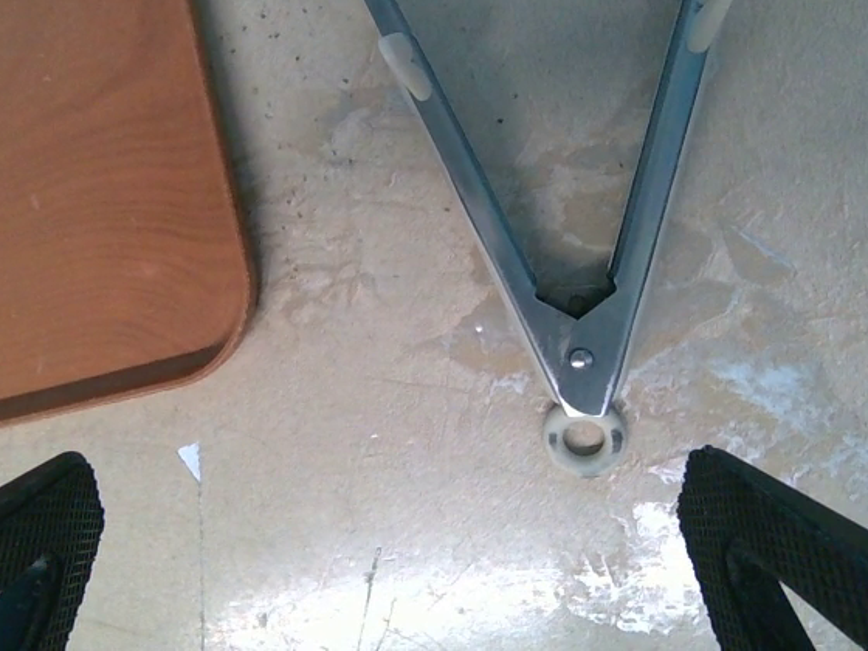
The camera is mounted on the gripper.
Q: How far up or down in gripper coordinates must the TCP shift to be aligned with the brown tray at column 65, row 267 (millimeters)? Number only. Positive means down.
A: 30
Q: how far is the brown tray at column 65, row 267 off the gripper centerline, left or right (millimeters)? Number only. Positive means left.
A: 121
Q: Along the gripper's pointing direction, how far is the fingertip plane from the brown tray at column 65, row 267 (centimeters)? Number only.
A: 13.2
